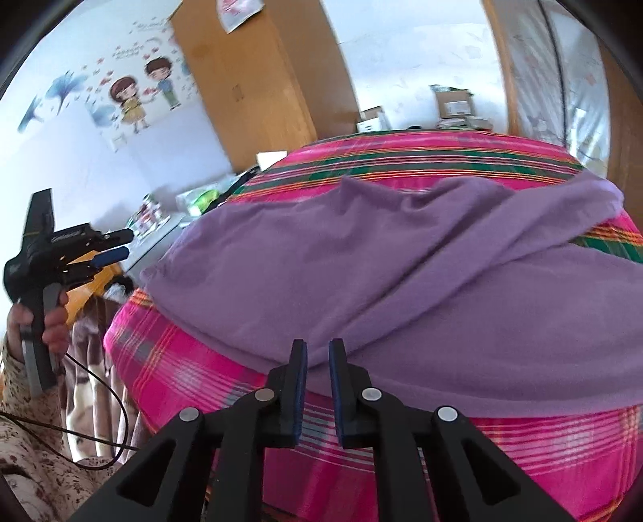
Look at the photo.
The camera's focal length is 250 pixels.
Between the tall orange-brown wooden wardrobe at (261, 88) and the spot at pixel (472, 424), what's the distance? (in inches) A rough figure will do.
Approx. 57 inches.
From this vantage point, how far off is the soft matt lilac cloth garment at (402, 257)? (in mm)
Approx. 170 millimetres.
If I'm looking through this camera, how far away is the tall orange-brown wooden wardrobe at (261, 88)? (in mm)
Approx. 970 millimetres.
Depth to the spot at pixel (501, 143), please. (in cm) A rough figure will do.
Approx. 35 centimetres.
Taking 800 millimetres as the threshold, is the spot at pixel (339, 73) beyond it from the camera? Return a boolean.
True
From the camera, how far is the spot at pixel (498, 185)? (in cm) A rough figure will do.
Approx. 18 centimetres.
